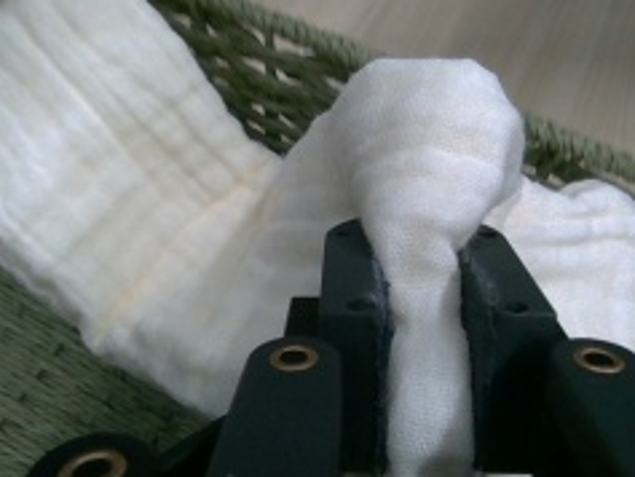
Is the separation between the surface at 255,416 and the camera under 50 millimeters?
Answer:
Nope.
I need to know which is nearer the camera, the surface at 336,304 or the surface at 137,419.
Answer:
The surface at 336,304.
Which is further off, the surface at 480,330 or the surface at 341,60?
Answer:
The surface at 341,60.
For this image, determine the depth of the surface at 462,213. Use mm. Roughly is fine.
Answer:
104 millimeters.
